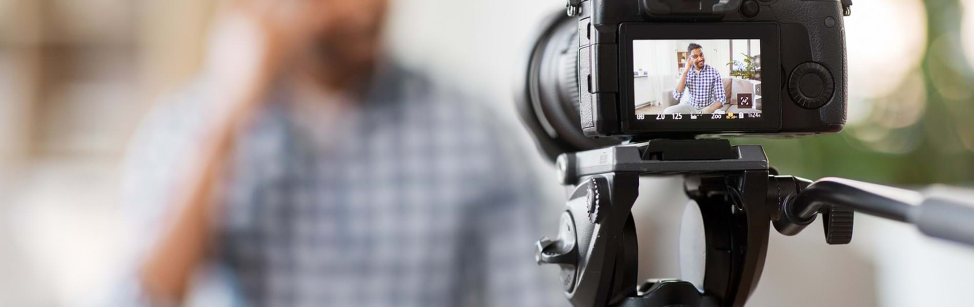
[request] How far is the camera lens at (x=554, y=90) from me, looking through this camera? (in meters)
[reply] Maybe 0.557 m.
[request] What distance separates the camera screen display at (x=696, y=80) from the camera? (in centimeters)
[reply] The depth is 43.0 cm.
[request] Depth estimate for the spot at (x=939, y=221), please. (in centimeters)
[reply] Close to 29.7 cm.
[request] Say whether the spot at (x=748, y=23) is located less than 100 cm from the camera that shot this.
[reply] yes
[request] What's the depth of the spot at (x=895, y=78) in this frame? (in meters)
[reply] The spot at (x=895, y=78) sits about 0.737 m away.
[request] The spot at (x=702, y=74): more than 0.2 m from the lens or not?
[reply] yes
